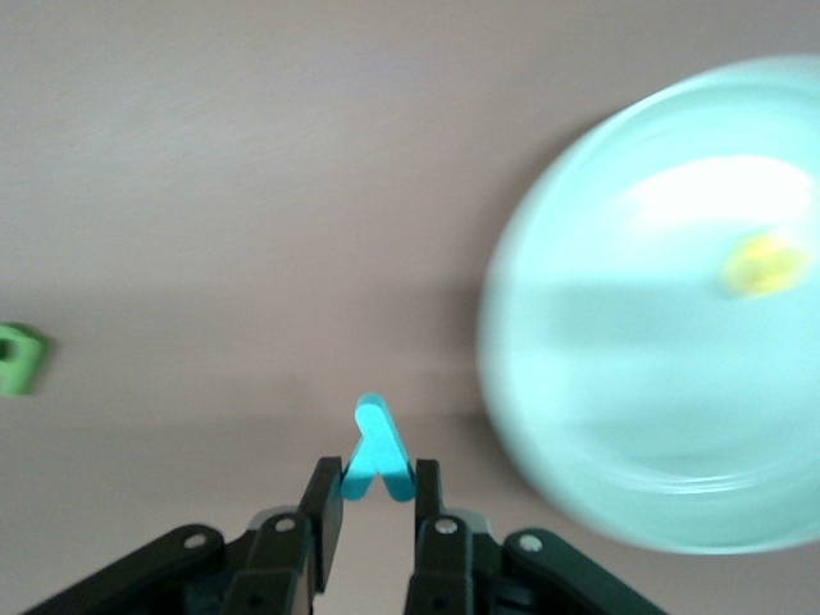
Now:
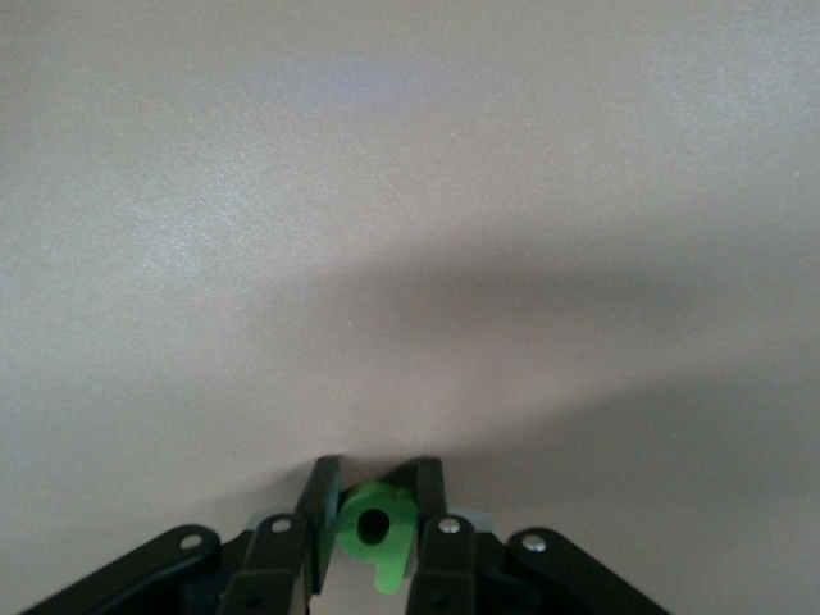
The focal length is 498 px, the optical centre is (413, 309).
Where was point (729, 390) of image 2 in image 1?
[260, 321]
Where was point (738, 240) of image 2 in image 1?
[279, 219]
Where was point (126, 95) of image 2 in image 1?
out of view
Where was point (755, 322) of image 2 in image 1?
[283, 278]
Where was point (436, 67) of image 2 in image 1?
[90, 49]
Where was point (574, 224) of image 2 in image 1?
[170, 182]
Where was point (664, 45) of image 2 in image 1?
[247, 73]
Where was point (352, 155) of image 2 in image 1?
[24, 96]
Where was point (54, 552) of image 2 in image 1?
out of view
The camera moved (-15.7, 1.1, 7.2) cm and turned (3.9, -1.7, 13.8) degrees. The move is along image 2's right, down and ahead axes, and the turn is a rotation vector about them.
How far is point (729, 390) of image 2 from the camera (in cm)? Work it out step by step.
Match in image 1: (260, 321)
Lens distortion: small
Without the rotation = (260, 321) rotated by (-3.9, 1.7, -13.8) degrees = (286, 389)
Disparity in x = 286 - 729 = -443 px
Pixels from centre = 286 - 413 = -127 px
Depth = (focal length × move right - pixels from centre × move ahead) / disparity = (498 × (-15.7) - (-127) × 7.2) / (-443) = (-7818.6 - (-914.4)) / (-443) = -6904.2 / (-443) = 15.6 cm
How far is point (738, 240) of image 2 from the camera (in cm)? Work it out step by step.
Match in image 1: (279, 219)
Lens distortion: small
Without the rotation = (279, 219) rotated by (-3.9, 1.7, -13.8) degrees = (282, 286)
Disparity in x = 282 - 738 = -456 px
Pixels from centre = 282 - 413 = -131 px
Depth = (focal length × move right - pixels from centre × move ahead) / disparity = (498 × (-15.7) - (-131) × 7.2) / (-456) = (-7818.6 - (-943.2)) / (-456) = -6875.4 / (-456) = 15.1 cm
